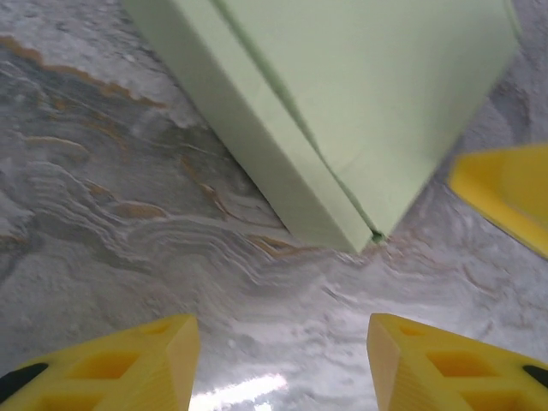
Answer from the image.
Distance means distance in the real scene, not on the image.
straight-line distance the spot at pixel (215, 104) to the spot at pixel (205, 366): 9 centimeters
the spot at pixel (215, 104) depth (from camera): 10 centimeters
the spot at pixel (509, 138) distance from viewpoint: 24 centimeters
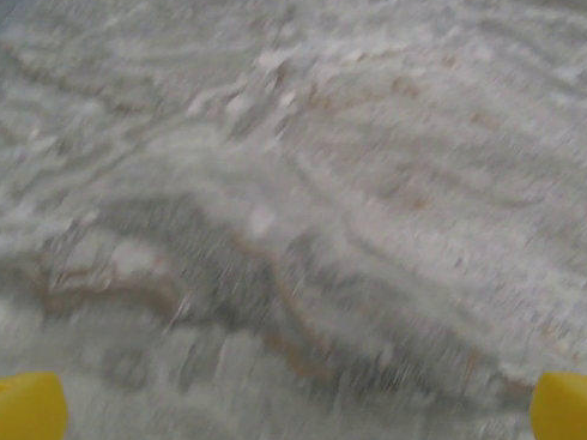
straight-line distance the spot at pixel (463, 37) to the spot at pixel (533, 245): 14 centimeters
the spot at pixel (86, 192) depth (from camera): 21 centimeters
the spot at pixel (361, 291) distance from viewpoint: 18 centimeters
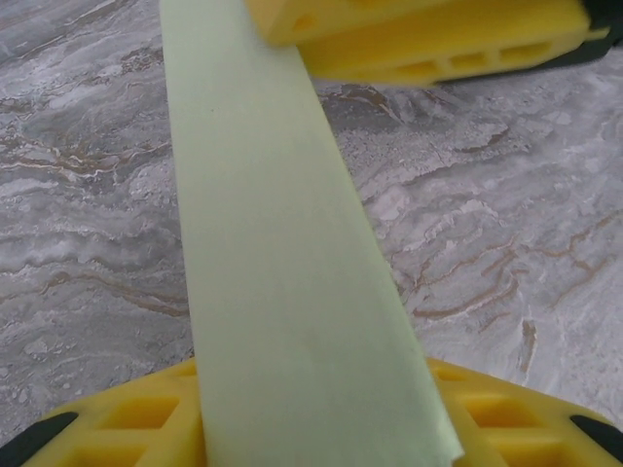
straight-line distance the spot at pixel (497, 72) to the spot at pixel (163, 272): 17 centimeters
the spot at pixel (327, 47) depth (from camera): 9 centimeters
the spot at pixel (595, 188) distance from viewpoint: 21 centimeters
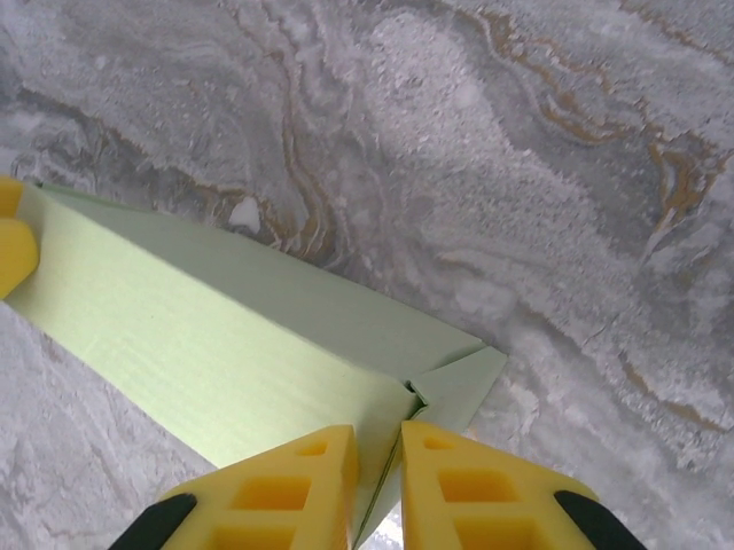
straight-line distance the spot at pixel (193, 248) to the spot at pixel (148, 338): 4 centimeters
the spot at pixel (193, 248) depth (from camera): 15 centimeters
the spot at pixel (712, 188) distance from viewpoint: 16 centimeters
